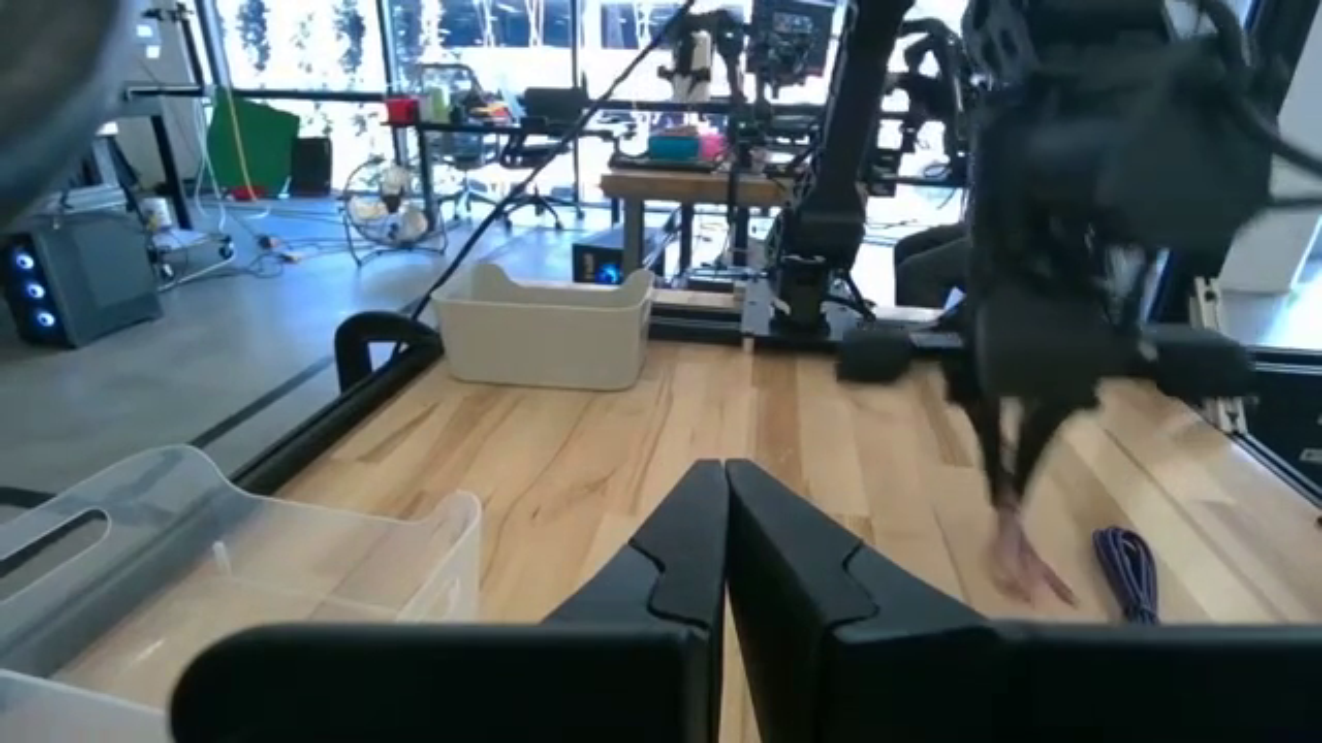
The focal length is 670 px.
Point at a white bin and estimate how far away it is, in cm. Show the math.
Pixel: (533, 337)
Edge pixels: (441, 323), (646, 331)
Size in pixels = √((646 − 441)² + (331 − 323)²) = 205 px
True size ≈ 18.4 cm
Distance = focal length × true size ÷ size in pixels = 670 × 18.4 ÷ 205 = 60.1 cm
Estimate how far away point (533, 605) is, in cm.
37.3
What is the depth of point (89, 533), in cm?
32.5
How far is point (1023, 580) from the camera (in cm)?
39.9
